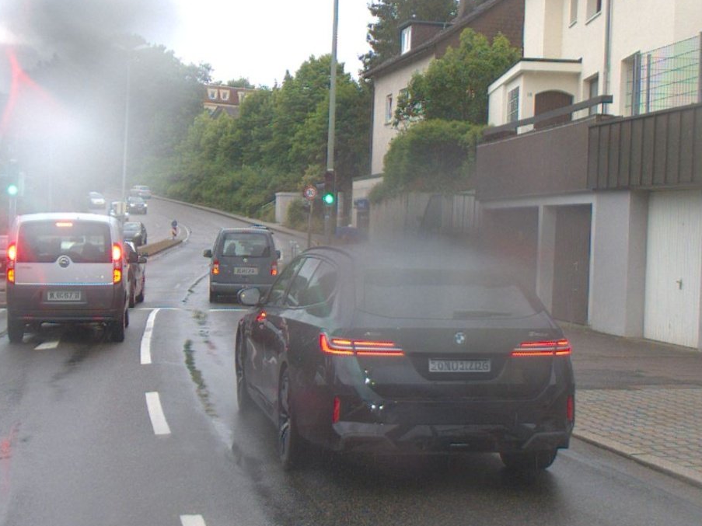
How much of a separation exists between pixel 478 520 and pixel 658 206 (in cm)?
1439

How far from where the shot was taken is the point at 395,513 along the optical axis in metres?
7.34

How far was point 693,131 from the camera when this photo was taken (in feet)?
60.9

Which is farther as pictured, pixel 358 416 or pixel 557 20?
pixel 557 20

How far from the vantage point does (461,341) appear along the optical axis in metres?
7.51

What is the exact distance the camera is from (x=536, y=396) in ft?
25.3

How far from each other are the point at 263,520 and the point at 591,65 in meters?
26.9

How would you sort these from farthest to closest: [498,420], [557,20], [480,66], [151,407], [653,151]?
1. [480,66]
2. [557,20]
3. [653,151]
4. [151,407]
5. [498,420]

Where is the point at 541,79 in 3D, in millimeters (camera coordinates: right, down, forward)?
(5077, -4668, 33877)

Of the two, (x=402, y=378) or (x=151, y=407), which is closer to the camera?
(x=402, y=378)

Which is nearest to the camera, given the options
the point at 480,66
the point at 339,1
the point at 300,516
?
the point at 300,516

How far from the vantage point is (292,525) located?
24.1ft

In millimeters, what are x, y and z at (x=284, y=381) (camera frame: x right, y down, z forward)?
(-408, 686, 7611)

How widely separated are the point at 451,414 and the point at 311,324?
98cm

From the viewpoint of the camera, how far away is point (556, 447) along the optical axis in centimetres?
764

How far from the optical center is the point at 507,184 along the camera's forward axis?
27.8 meters

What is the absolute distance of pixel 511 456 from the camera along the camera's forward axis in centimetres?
750

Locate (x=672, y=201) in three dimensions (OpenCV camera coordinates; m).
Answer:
(5.12, -0.93, 20.39)

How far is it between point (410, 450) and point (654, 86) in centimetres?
2068

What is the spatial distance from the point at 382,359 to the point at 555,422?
3.81ft

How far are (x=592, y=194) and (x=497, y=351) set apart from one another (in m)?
15.7

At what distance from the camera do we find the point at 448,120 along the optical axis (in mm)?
37822
